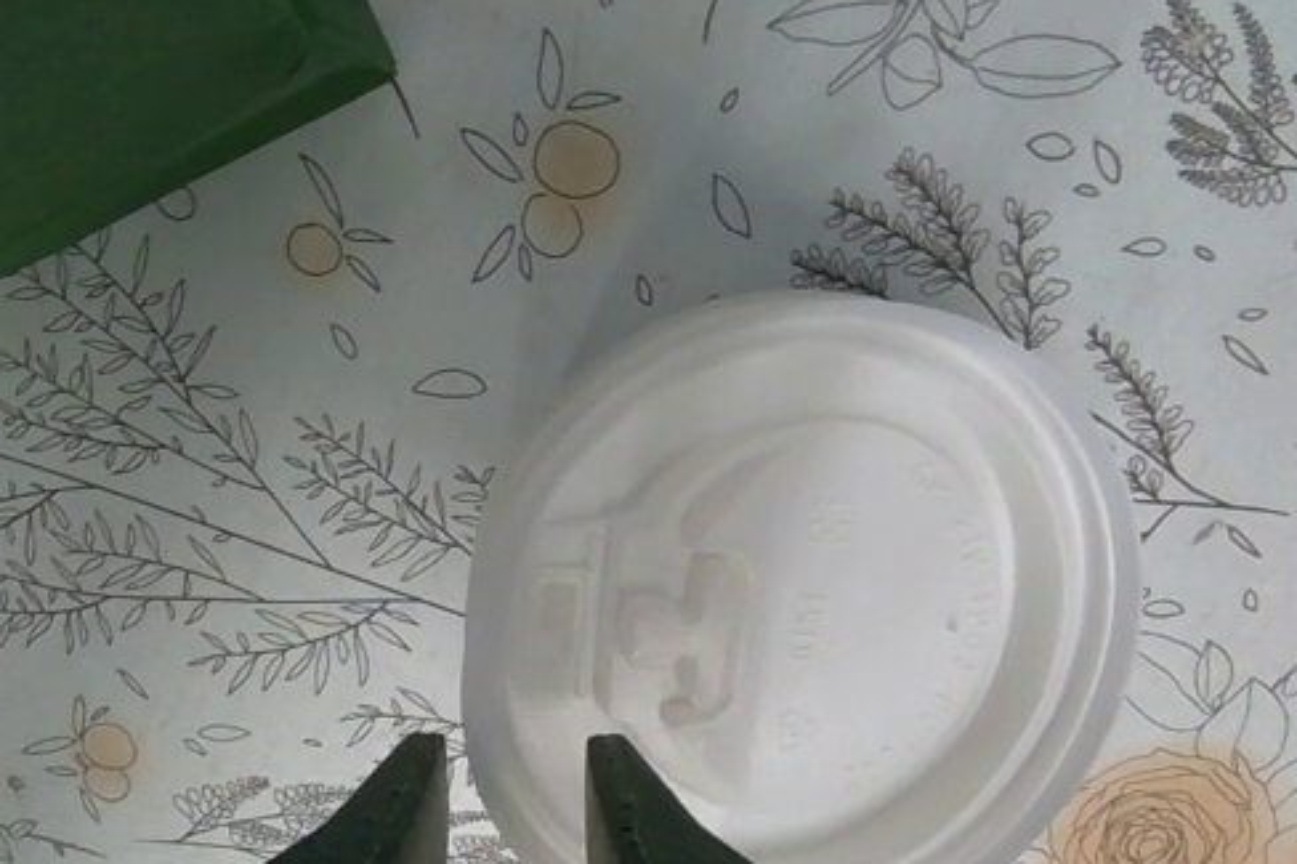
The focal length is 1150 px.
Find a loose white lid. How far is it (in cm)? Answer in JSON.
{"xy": [841, 588], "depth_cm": 15.8}
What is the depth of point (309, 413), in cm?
18.6
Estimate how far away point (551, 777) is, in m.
0.159
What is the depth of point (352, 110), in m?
0.170
